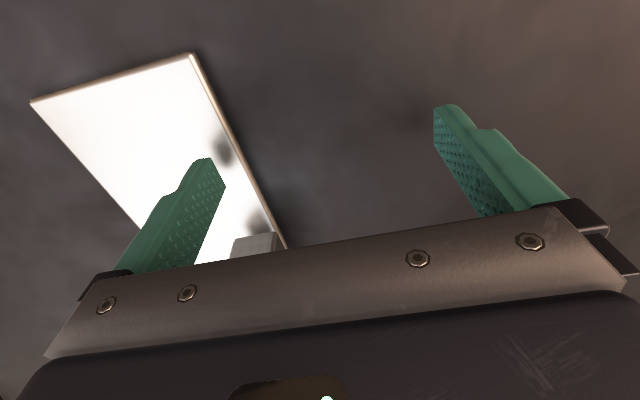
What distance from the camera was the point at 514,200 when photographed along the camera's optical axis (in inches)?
3.24

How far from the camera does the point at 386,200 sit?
190 millimetres

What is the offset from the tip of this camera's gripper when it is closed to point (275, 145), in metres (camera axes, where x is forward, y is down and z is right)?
(0.015, -0.005, -0.025)

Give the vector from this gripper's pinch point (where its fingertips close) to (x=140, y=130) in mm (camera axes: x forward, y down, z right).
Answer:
(2, -11, -93)

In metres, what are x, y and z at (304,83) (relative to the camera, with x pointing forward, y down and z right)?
(0.144, -0.057, -0.008)

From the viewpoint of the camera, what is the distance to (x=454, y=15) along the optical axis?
12.7cm

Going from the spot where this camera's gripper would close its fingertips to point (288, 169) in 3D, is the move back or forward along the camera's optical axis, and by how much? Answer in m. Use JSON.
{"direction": "forward", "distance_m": 0.024}

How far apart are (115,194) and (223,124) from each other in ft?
0.283

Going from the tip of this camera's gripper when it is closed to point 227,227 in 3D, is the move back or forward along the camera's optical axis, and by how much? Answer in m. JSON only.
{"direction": "forward", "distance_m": 0.046}

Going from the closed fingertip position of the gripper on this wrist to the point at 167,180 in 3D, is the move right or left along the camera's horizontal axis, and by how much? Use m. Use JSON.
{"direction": "left", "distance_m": 0.089}

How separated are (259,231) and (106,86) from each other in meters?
0.112

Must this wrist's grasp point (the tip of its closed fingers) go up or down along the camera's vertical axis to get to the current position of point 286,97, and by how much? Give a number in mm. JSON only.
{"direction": "up", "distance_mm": 26}

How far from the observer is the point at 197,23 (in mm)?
128

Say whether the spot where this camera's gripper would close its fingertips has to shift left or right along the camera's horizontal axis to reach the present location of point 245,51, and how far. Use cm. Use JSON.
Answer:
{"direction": "left", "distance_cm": 3.4}

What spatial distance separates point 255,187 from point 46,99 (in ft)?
0.352

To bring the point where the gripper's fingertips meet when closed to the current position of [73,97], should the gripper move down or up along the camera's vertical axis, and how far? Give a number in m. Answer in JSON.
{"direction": "up", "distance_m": 0.024}

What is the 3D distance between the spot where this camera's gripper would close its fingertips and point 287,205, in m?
0.055

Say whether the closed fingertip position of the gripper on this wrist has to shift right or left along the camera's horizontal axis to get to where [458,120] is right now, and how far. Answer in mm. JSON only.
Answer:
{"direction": "right", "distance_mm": 56}

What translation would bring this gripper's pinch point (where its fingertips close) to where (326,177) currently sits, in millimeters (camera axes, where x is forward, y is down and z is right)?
(28, 12, 4)

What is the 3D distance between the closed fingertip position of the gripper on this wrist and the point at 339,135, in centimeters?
1.8
